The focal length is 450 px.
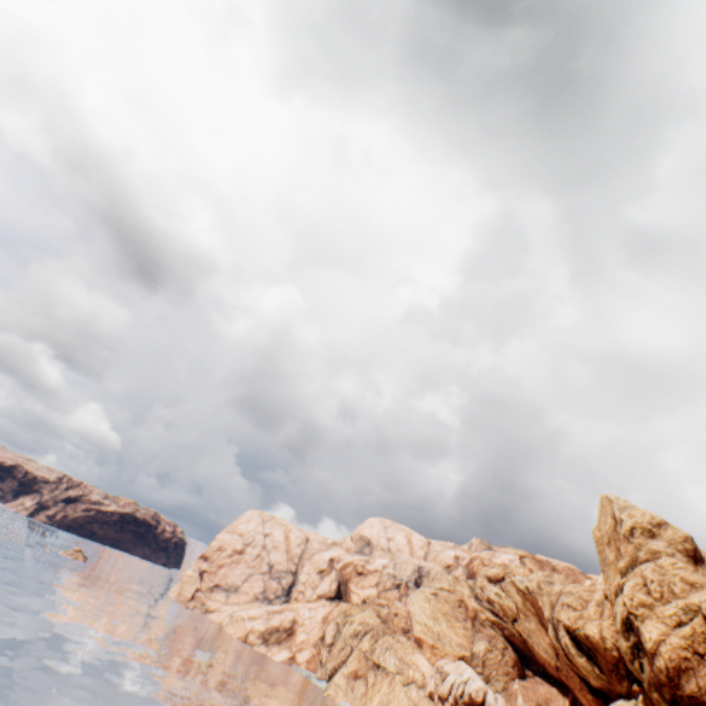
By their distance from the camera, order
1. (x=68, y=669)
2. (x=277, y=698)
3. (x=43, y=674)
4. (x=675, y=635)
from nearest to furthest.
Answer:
(x=675, y=635) → (x=43, y=674) → (x=68, y=669) → (x=277, y=698)

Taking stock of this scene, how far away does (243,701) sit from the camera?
69595 millimetres

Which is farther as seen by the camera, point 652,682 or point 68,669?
point 68,669

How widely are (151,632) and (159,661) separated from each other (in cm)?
1429

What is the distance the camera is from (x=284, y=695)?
79.9 meters

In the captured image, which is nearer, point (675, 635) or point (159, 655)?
point (675, 635)

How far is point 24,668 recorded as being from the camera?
5247cm

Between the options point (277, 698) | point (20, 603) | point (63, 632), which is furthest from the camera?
point (277, 698)

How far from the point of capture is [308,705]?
3150 inches

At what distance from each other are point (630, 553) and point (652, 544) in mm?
3087

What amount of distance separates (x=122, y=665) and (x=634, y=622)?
6483 centimetres

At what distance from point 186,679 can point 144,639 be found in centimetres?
1463

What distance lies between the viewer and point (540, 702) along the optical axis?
77.6m

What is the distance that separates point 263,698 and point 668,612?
5927cm

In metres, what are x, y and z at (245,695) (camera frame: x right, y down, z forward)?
(-15.72, 50.90, 72.11)

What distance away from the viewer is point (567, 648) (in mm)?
72188

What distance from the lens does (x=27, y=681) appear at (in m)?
50.0

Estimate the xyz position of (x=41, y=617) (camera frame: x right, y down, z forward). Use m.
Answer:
(-44.26, 37.50, 69.83)

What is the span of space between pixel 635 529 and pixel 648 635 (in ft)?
48.1

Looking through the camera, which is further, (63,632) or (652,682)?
(63,632)

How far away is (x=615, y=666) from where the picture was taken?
219ft

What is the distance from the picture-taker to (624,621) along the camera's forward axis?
2178 inches

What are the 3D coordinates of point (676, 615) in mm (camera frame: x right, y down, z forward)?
(36341, 28961, 50650)
